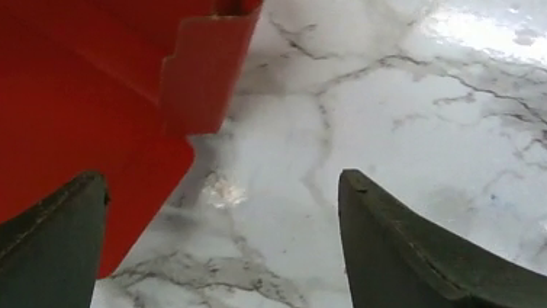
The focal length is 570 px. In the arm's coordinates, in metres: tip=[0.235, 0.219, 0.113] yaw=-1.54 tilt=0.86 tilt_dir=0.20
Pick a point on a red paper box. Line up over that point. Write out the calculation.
Red paper box: at (83, 45)
Where the gripper would land: (275, 146)
Offset right in the picture ≈ -0.079 m
Offset up in the picture ≈ 0.044 m
Picture right, in the arm's axes = (cos(yaw), sin(yaw)) = (cos(-1.54), sin(-1.54)) = (0.031, -1.000)
Picture up, in the arm's axes = (-sin(yaw), cos(yaw)) = (1.000, 0.031)
Move = offset right × picture right + offset up × picture up = -0.079 × (0.031, -1.000) + 0.044 × (1.000, 0.031) = (0.042, 0.080) m
Target = tip + move = (0.235, 0.219) + (0.042, 0.080) = (0.277, 0.299) m
Distance to move = √(0.042² + 0.080²) = 0.090 m
Already lined up (within 0.02 m)? 0.090 ≥ 0.02, so no
